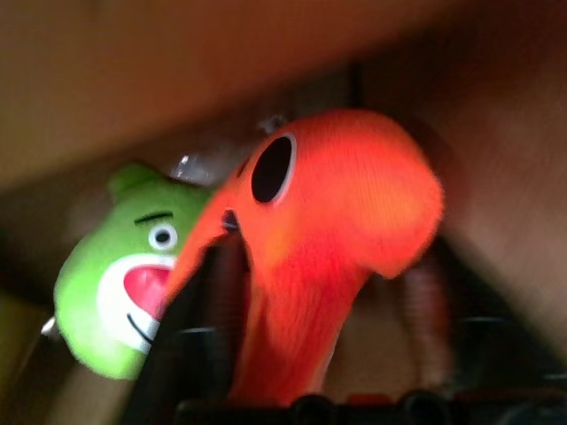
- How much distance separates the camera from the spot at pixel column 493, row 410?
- about 6 cm
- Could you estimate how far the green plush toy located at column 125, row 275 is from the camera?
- about 14 cm
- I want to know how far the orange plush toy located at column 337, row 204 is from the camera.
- about 8 cm
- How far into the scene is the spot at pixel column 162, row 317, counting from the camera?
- about 8 cm
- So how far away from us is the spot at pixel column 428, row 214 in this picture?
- about 7 cm
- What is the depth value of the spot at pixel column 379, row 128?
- about 9 cm
